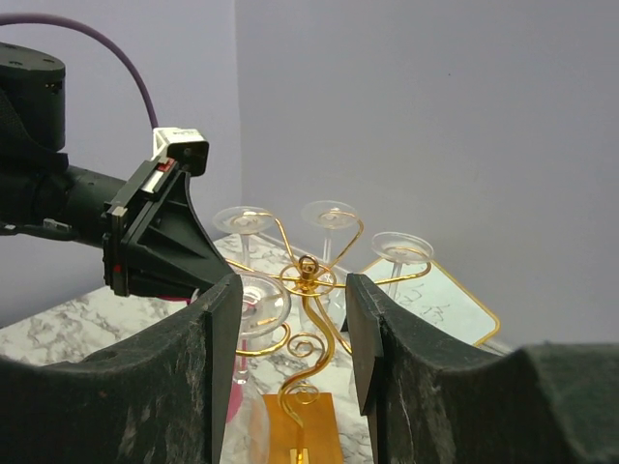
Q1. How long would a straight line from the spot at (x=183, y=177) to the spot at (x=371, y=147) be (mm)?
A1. 587

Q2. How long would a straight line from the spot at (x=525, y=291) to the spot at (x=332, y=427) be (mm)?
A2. 449

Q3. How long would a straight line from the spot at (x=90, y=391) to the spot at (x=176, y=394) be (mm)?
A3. 29

